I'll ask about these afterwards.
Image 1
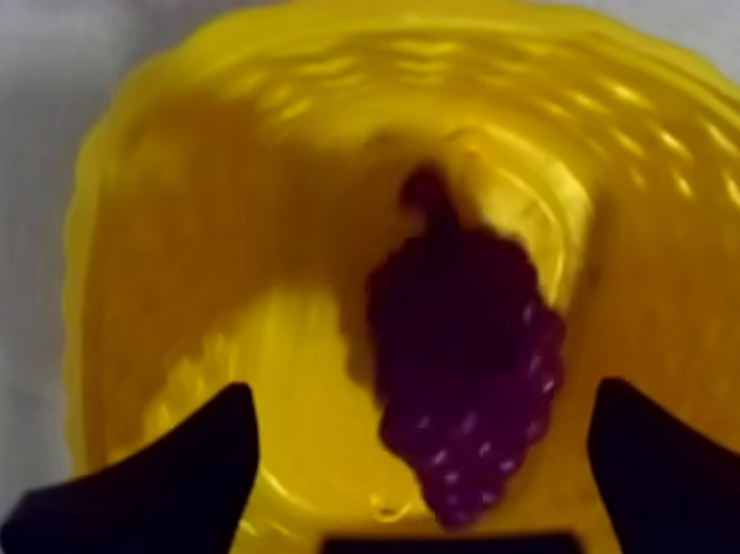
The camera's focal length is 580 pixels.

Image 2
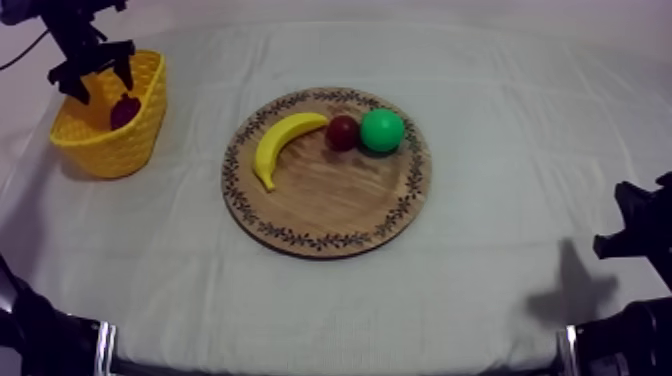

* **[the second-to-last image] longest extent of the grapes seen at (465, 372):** 12cm.
